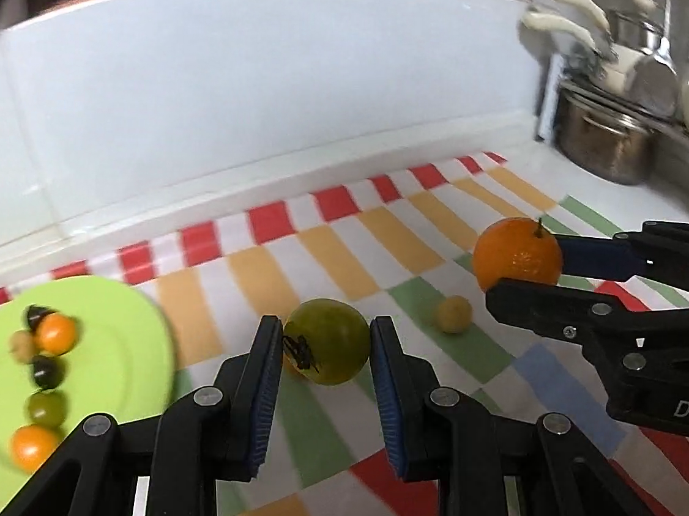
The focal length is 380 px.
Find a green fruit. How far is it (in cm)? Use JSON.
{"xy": [326, 350], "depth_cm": 11.2}
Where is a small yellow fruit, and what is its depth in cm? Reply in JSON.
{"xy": [454, 315], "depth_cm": 25.9}
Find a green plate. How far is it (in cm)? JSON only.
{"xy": [109, 354], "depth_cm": 24.2}
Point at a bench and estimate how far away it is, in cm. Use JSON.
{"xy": [391, 158], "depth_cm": 44.2}
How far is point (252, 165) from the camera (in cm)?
37.2
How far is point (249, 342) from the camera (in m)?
0.27
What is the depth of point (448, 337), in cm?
26.6
